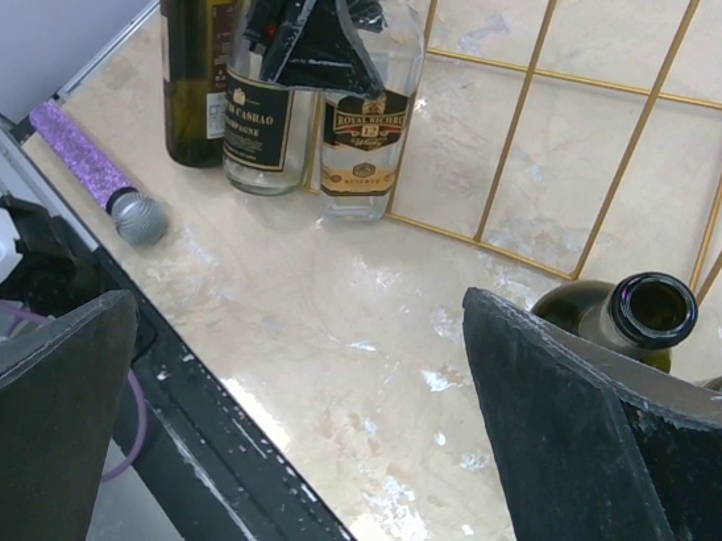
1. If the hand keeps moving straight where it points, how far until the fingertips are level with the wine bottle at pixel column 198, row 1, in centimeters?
39.3
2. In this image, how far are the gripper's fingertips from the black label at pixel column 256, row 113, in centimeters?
37.2
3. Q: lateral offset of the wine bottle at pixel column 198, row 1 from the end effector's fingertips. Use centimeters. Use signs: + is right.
-8.4
